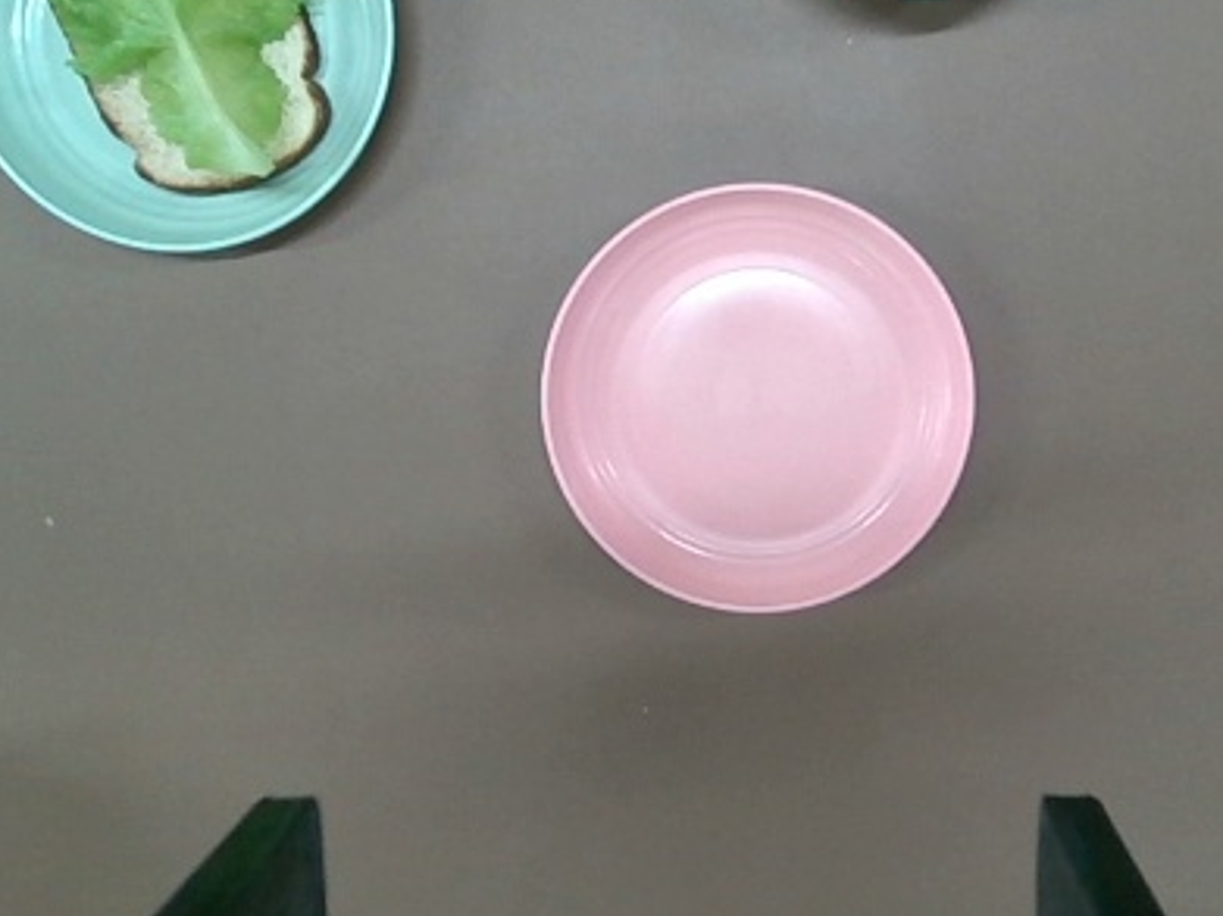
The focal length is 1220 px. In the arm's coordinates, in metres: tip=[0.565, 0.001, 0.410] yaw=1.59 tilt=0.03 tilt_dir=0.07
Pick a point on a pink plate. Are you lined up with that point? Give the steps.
Pink plate: pixel (758, 398)
Going straight down, the gripper lands at: (738, 399)
Offset right in the picture ≈ 0.009 m
Offset up in the picture ≈ 0.001 m
Picture right, in the arm's axes = (cos(yaw), sin(yaw)) = (cos(1.59), sin(1.59)) = (-0.019, 1.000)
Picture up, in the arm's axes = (-sin(yaw), cos(yaw)) = (-1.000, -0.019)
Move = offset right × picture right + offset up × picture up = 0.009 × (-0.019, 1.000) + 0.001 × (-1.000, -0.019) = (-0.001, 0.009) m
Goal = tip + move = (0.565, 0.001) + (-0.001, 0.009) = (0.564, 0.010) m
Distance to move = √((-0.001)² + 0.009²) = 0.009 m
Lined up (within 0.02 m)? 0.009 < 0.02, so yes
